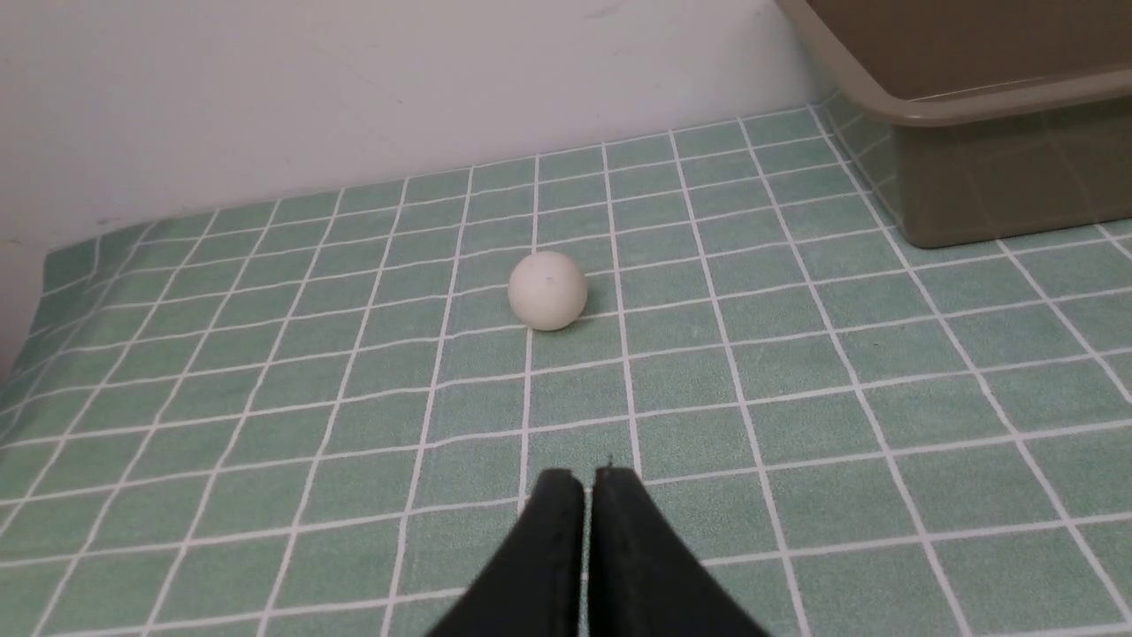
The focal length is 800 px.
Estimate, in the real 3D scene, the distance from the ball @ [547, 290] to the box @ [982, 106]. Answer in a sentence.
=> That's roughly 206 mm.
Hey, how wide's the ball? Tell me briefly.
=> 40 mm, roughly.
